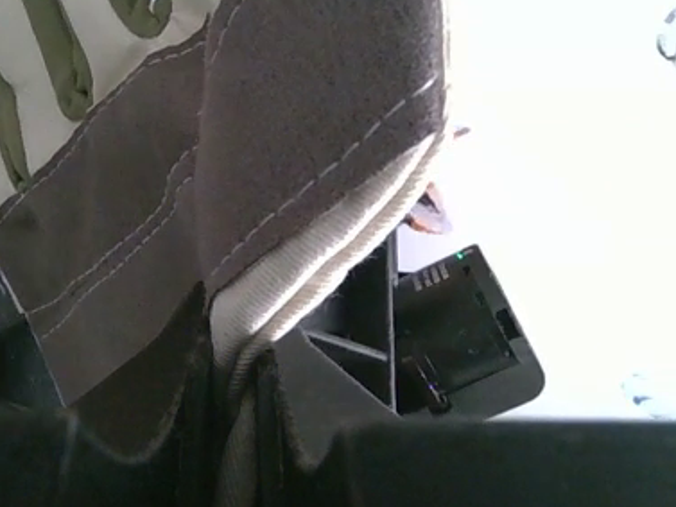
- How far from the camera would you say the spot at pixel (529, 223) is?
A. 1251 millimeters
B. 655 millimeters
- B. 655 millimeters
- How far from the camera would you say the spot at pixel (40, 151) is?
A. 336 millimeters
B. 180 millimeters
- B. 180 millimeters
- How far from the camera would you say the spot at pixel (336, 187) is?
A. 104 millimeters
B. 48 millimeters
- A. 104 millimeters
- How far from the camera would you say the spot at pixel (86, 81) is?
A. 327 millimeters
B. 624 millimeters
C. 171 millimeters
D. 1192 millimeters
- C. 171 millimeters
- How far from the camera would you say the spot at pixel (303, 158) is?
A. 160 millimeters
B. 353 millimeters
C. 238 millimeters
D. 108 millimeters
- D. 108 millimeters
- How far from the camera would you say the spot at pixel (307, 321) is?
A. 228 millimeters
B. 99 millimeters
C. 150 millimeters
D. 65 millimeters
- A. 228 millimeters
